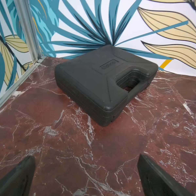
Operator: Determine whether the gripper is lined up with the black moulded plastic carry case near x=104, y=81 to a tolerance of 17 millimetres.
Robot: no
